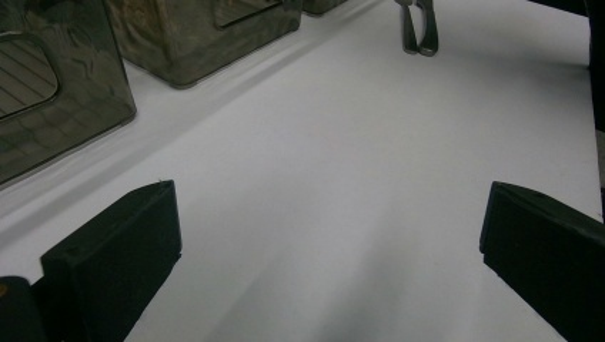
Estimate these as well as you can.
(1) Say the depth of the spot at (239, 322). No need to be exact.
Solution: 121 mm.
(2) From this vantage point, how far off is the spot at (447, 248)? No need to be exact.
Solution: 156 mm.
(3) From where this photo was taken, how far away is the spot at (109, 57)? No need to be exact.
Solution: 157 mm.
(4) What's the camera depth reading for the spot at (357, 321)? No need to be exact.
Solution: 127 mm.
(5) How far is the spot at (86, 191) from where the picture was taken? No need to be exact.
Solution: 151 mm.
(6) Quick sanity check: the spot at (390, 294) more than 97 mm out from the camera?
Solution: Yes.
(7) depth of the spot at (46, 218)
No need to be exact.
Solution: 139 mm.
